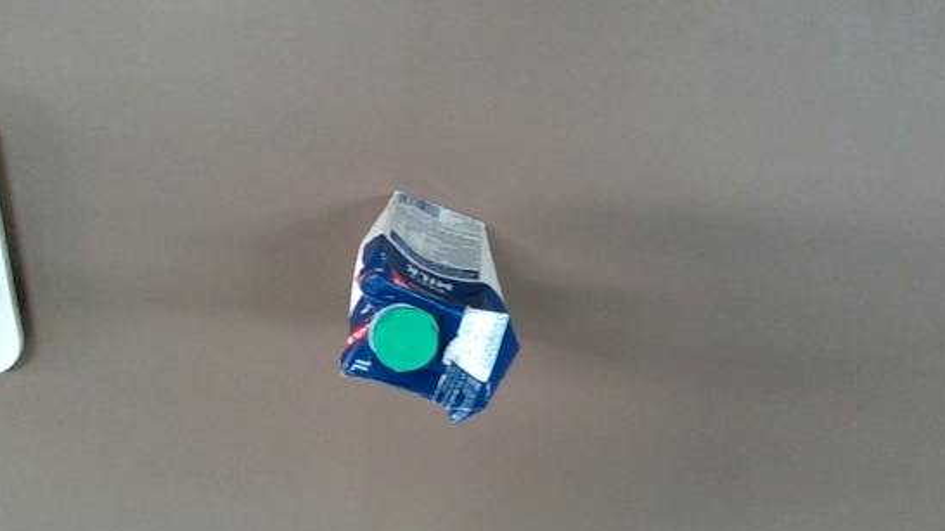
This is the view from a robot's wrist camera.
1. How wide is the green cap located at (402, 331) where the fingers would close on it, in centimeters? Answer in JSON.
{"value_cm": 3.3}
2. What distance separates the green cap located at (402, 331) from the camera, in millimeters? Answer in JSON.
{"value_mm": 324}
